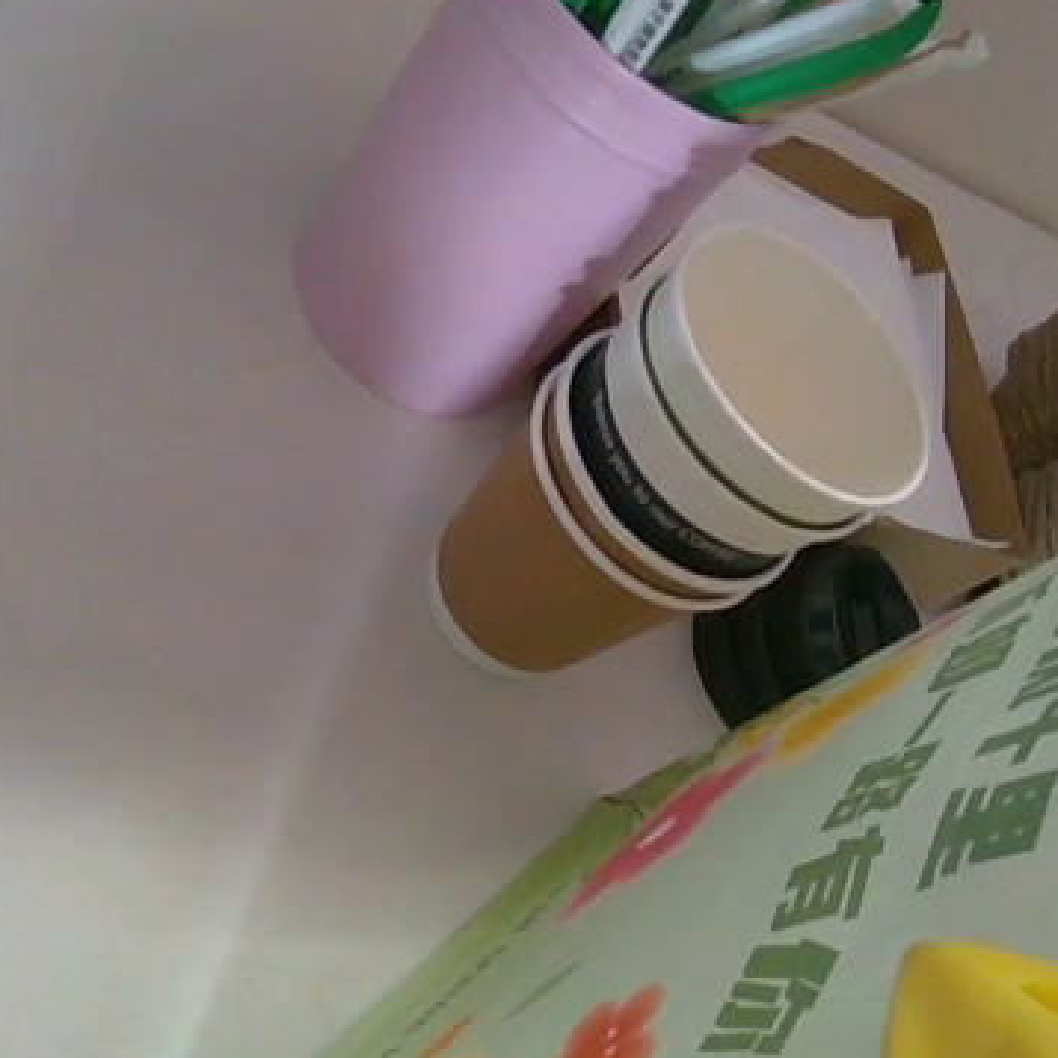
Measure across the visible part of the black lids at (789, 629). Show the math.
Actual size ≈ 8.9 cm
Endpoints: (701, 678), (896, 572)
Apparent size = √((896 - 701)² + (678 - 572)²) = 222 px
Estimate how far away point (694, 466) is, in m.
0.289
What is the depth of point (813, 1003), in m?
0.154
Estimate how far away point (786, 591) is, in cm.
43.1
